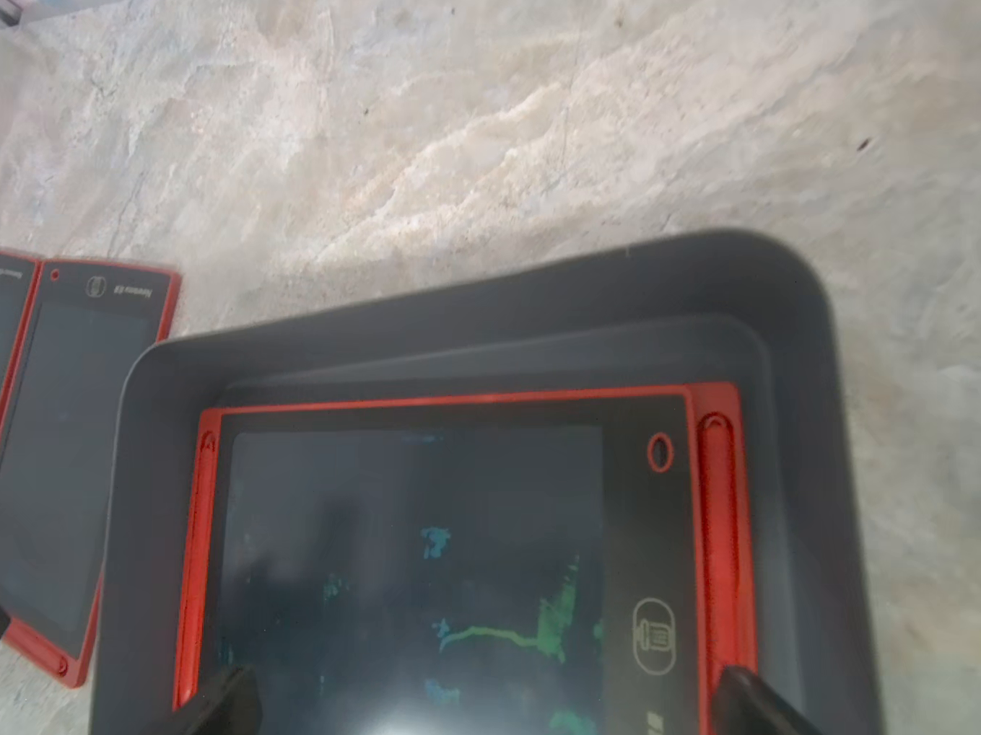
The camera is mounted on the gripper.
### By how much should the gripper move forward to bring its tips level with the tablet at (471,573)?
0.076 meters

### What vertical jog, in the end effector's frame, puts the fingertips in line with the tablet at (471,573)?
0.043 meters down

